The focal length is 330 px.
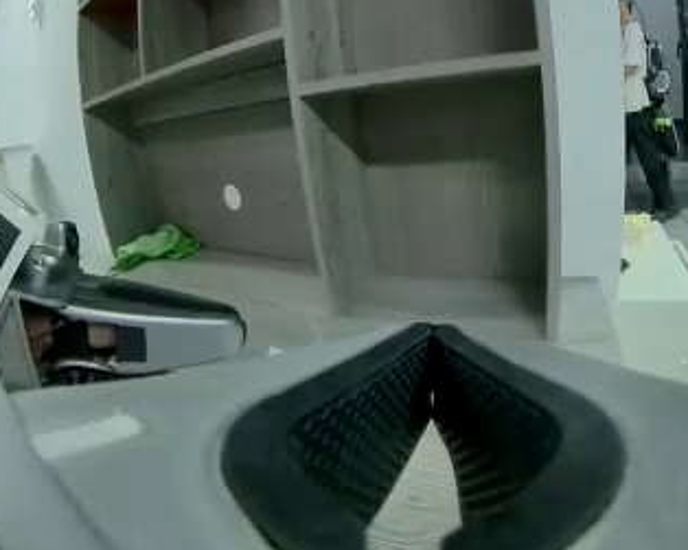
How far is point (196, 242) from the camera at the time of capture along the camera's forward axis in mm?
737

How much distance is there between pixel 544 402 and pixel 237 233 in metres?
0.659

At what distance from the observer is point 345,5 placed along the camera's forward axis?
341mm

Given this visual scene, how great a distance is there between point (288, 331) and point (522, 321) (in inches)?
10.72

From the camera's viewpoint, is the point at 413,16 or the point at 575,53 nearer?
the point at 575,53

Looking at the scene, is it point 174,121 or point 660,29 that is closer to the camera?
point 174,121

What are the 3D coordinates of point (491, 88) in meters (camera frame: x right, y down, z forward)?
(0.165, -0.211, 0.312)

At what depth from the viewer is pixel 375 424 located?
3.68 inches

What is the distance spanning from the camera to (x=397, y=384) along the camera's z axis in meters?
0.099

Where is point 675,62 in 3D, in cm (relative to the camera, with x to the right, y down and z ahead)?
(322.4, -191.0, 171.5)

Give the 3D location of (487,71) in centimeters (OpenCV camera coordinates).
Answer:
(11.4, -16.6, 21.9)

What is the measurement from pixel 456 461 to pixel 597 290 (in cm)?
35.9

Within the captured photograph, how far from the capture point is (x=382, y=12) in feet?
1.092

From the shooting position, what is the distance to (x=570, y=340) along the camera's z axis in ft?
0.963

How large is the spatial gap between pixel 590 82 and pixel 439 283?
0.326 m

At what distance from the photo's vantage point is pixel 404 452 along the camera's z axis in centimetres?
10.8

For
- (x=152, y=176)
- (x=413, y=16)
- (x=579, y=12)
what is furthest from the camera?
(x=152, y=176)

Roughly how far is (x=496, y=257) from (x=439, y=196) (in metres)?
0.115

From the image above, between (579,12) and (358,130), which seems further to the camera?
(358,130)

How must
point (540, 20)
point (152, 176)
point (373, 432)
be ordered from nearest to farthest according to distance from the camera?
point (373, 432), point (540, 20), point (152, 176)

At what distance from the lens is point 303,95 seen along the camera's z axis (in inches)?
12.21

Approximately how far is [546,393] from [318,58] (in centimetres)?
38.1

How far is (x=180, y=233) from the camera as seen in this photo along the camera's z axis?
75.2cm
